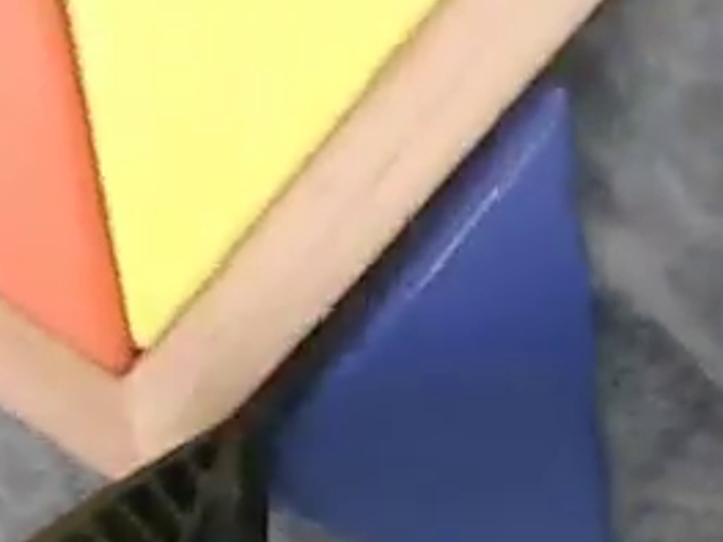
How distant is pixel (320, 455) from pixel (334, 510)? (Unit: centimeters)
0.6 centimeters
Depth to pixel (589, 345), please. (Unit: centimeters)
11.7 centimeters
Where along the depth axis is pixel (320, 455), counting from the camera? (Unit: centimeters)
12.0 centimeters
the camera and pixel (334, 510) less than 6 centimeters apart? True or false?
false
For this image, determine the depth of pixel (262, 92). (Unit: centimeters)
10.5 centimeters
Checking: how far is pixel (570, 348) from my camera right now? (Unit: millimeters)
117 millimeters
